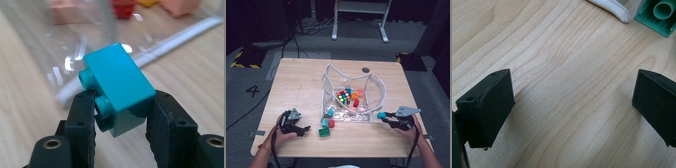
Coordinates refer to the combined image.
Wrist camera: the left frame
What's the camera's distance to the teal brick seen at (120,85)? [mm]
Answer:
90 mm
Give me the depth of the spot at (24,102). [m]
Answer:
0.158 m
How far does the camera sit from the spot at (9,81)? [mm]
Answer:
168 mm
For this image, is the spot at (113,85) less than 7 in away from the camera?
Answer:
yes
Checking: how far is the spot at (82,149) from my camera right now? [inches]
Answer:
2.8 in
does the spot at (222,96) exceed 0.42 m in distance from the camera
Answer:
no
